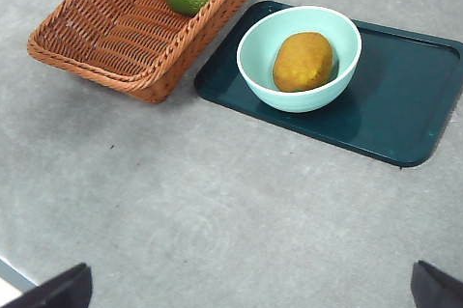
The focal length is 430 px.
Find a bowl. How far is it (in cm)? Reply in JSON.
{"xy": [261, 42], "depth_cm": 45.1}
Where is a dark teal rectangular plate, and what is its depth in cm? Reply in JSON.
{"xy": [390, 115], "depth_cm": 42.7}
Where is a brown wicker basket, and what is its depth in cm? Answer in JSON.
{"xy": [113, 33], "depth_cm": 56.3}
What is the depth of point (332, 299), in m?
0.349
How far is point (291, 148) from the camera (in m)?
0.433
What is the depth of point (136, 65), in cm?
52.3
